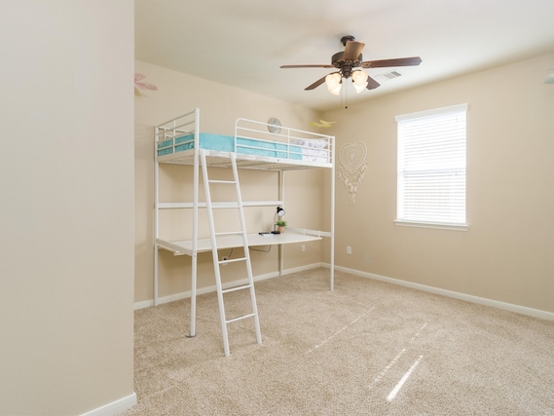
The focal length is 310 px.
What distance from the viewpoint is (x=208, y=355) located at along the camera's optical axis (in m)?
2.33

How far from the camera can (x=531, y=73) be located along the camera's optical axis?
2.96 m

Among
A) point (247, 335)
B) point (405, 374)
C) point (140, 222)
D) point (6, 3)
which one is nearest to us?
point (6, 3)

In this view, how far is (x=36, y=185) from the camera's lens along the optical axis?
1506 mm

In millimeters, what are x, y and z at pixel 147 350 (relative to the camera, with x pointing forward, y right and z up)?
(2413, -992, -1094)

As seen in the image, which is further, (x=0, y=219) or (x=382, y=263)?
(x=382, y=263)

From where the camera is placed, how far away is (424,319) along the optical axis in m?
2.97

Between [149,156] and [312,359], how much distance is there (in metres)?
2.57

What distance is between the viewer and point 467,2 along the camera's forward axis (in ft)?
6.95

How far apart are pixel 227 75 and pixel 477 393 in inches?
144

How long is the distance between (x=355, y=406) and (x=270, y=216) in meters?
2.98

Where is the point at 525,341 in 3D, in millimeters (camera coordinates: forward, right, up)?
(2486, 2069, -1111)

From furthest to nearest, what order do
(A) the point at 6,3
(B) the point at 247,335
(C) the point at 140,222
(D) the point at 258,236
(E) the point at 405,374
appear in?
(D) the point at 258,236
(C) the point at 140,222
(B) the point at 247,335
(E) the point at 405,374
(A) the point at 6,3

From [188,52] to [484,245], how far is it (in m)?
3.70

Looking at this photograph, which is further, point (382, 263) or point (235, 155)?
point (382, 263)

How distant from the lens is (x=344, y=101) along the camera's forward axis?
14.8ft

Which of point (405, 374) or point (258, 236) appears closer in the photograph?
point (405, 374)

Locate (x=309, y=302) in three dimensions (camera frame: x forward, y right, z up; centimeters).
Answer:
(347, 37, -107)

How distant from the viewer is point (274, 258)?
4.55 metres

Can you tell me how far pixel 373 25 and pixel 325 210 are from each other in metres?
3.06

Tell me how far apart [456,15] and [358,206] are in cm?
270

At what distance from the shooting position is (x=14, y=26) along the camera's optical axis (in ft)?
4.66

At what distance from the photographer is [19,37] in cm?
144
